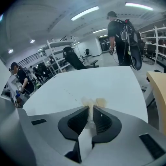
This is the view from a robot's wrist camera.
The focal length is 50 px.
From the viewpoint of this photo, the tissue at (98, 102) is 4.9 in away.
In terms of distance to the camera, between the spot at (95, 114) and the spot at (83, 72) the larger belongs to the spot at (83, 72).
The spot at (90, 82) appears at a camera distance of 8.2 in.
